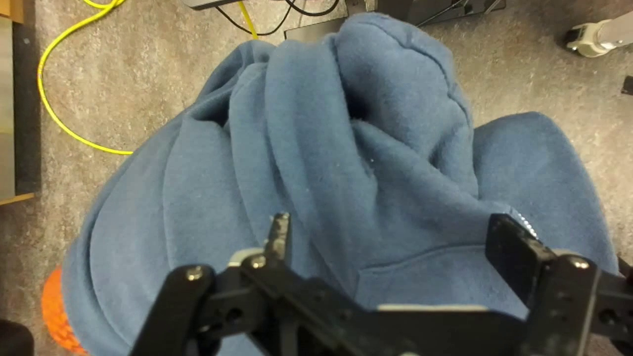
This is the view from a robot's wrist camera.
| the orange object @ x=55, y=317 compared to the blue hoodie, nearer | the blue hoodie |
